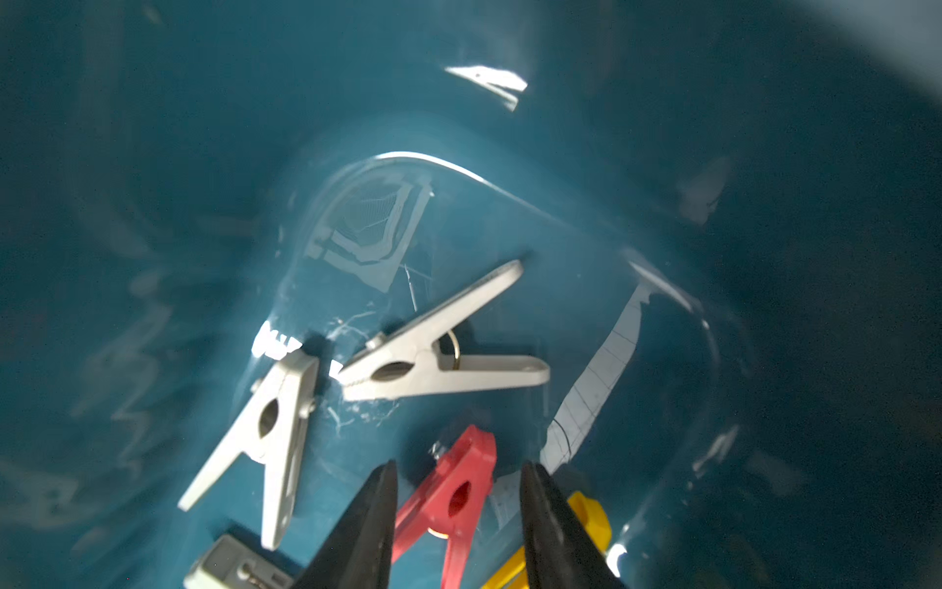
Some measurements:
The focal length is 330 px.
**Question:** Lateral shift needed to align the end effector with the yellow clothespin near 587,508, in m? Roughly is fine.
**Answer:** 0.04 m to the right

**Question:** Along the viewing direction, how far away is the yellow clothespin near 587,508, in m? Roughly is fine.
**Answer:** 0.10 m

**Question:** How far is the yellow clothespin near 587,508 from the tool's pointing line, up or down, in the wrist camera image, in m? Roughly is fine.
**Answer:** 0.01 m down

